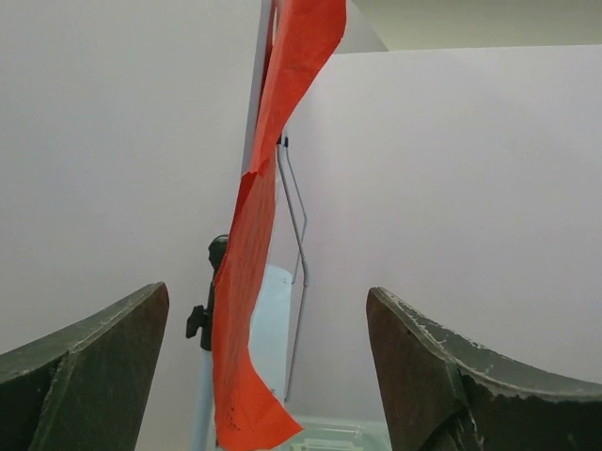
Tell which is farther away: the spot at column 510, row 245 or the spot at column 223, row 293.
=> the spot at column 510, row 245
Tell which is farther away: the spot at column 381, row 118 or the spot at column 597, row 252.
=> the spot at column 381, row 118
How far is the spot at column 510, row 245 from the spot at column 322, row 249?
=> 35.7 centimeters
